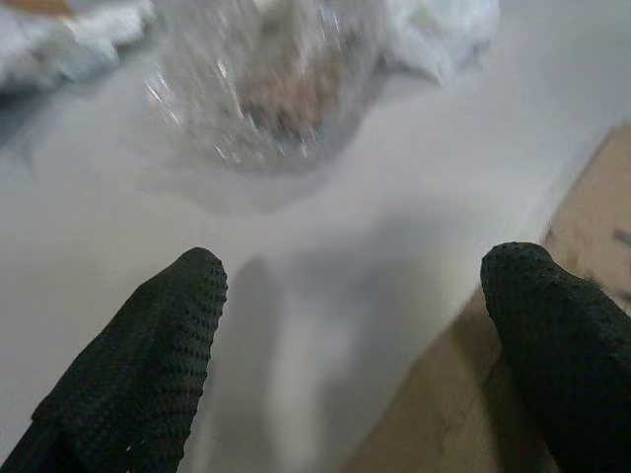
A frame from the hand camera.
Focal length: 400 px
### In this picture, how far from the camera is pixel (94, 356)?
61 millimeters.

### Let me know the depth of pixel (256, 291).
132 millimeters.

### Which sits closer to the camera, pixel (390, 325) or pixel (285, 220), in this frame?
Pixel (390, 325).

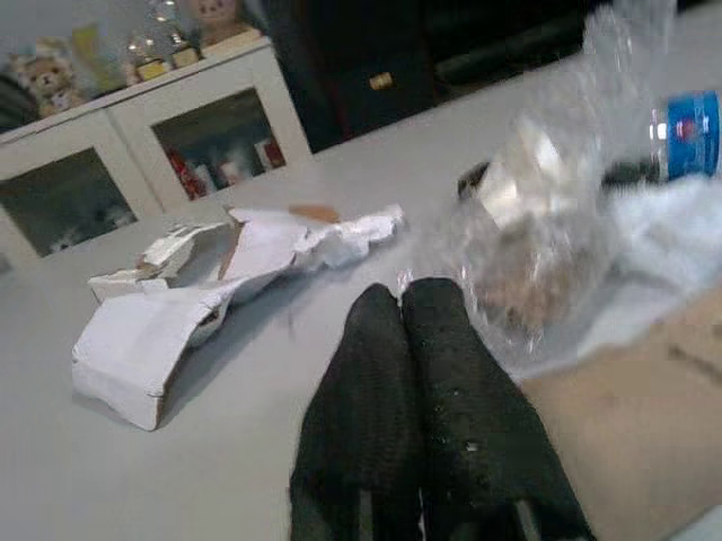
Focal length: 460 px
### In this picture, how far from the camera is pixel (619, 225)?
208 millimeters.

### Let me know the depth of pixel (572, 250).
190 millimeters.

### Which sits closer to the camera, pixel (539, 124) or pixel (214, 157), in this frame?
Pixel (539, 124).

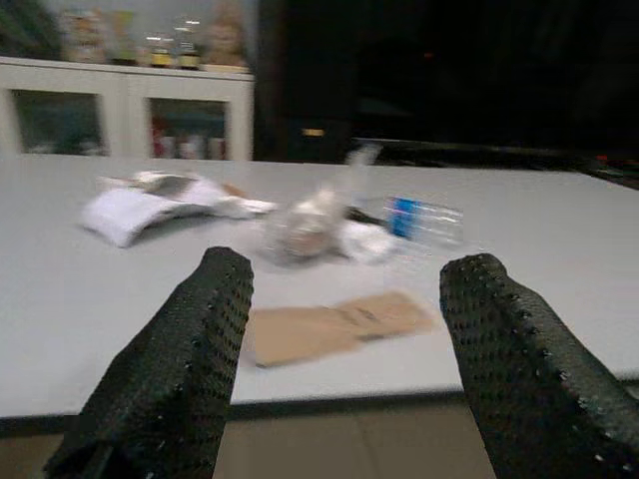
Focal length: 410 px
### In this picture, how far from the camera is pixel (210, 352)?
68 millimeters.

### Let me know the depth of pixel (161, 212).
475 millimeters.

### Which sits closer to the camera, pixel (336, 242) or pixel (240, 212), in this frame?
Pixel (336, 242).

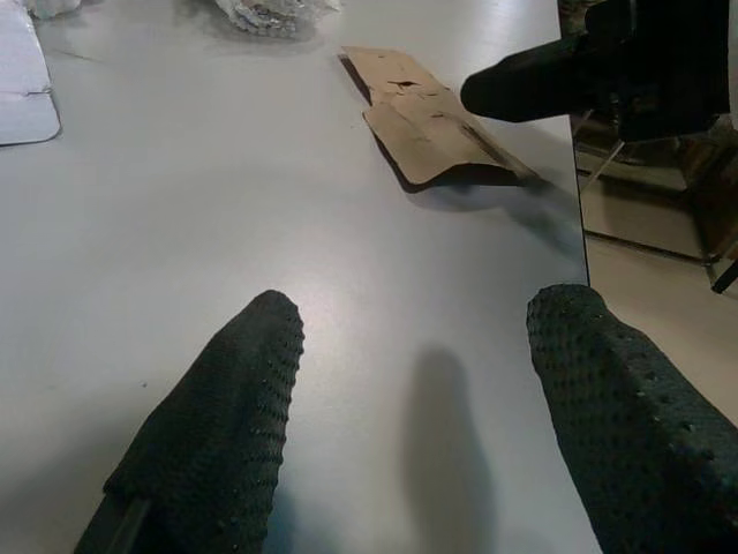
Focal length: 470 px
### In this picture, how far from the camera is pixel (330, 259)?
164 millimeters.

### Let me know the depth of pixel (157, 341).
132 millimeters.

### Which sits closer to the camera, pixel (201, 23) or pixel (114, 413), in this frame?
Pixel (114, 413).

